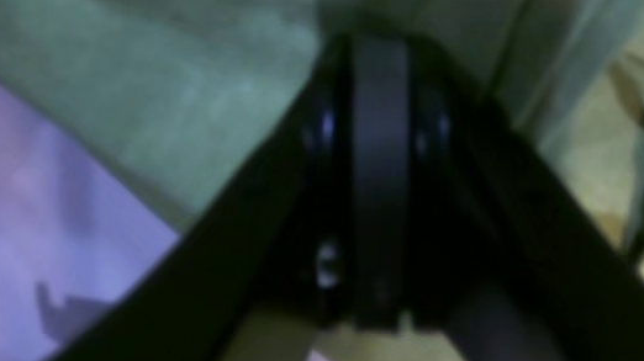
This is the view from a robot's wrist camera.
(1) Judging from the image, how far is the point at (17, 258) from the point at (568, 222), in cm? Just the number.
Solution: 12.9
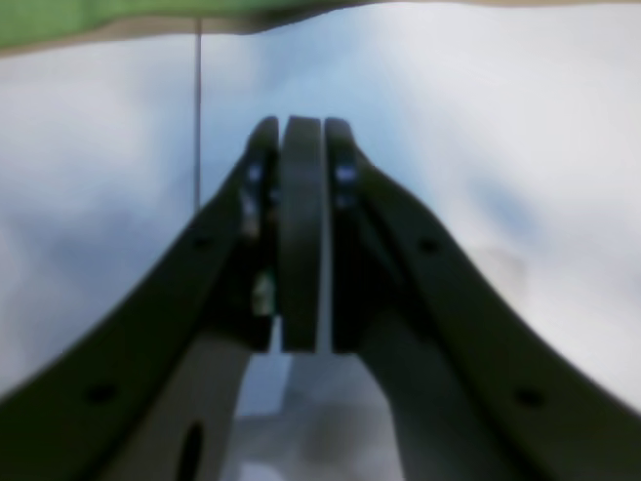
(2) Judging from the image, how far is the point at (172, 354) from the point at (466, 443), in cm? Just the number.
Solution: 3.6
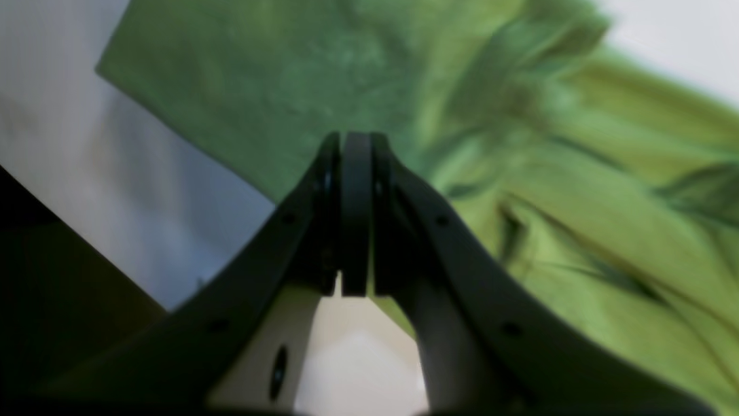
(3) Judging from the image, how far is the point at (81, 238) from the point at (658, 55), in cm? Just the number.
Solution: 32.6
